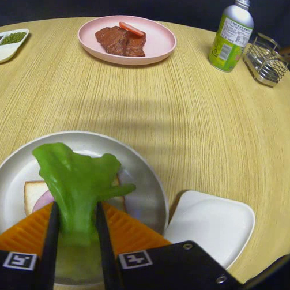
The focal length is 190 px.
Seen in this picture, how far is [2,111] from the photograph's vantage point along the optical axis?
9.13 inches

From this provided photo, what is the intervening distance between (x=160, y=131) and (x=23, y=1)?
71.2cm

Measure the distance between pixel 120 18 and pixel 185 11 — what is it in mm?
237

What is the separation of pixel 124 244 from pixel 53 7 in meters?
0.740

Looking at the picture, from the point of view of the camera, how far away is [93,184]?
0.149m

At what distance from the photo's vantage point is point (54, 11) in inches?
17.41

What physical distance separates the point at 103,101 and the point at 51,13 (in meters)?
0.544

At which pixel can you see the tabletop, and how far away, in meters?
(193, 116), 0.280 meters

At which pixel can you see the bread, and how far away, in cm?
[33, 194], 17.1 cm

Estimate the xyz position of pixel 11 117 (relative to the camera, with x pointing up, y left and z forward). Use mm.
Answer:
(47, 198, 231)

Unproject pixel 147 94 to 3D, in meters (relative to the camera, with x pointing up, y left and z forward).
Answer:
(0.089, -0.008, 0.288)

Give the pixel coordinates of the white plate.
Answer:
(3, 192)

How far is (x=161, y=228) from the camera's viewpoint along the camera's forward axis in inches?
7.35

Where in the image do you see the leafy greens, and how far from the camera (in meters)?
[75,185], 0.138 meters

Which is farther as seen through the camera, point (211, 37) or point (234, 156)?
point (211, 37)

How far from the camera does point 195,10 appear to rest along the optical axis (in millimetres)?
428

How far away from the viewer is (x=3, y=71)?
27.1 centimetres

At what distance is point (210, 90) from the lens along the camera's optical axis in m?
0.313

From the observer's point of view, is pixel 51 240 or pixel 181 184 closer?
pixel 51 240

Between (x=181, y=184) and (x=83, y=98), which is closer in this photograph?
(x=181, y=184)

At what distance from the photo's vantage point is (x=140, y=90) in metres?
0.290
